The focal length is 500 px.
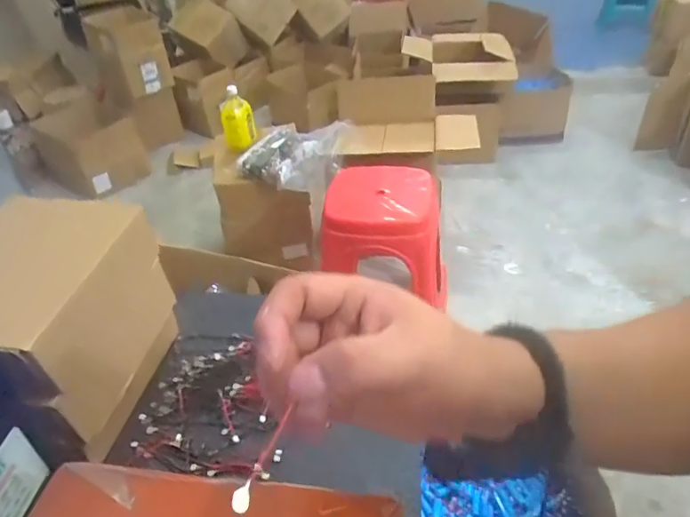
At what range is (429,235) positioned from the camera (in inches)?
44.26

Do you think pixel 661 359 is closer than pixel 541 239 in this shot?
Yes

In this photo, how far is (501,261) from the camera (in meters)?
1.597

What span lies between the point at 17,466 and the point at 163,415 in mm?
136

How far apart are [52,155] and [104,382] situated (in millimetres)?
1923

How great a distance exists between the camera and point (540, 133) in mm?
2402

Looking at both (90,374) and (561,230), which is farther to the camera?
(561,230)

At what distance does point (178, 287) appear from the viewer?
1.041 metres

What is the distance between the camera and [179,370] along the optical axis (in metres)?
0.483

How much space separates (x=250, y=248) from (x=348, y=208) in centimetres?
55.3

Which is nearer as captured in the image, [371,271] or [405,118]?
[371,271]

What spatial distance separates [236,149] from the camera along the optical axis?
59.94 inches

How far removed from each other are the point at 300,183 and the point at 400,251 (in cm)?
42.7

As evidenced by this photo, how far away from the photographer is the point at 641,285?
1517mm

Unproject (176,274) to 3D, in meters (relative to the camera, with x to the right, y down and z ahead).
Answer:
(-0.353, 0.033, 1.042)

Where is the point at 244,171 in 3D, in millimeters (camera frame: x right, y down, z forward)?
(-282, -245, 1390)

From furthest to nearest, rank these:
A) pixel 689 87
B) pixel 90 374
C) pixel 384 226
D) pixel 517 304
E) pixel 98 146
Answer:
pixel 98 146
pixel 689 87
pixel 517 304
pixel 384 226
pixel 90 374

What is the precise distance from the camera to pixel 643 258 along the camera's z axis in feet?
5.078

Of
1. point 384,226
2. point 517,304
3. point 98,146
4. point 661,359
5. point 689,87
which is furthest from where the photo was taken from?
point 98,146

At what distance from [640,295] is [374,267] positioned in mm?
812

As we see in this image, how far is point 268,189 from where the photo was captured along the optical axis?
1427mm

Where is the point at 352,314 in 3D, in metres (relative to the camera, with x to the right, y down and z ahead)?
(0.004, 0.027, 0.235)

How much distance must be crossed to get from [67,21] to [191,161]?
83.3cm
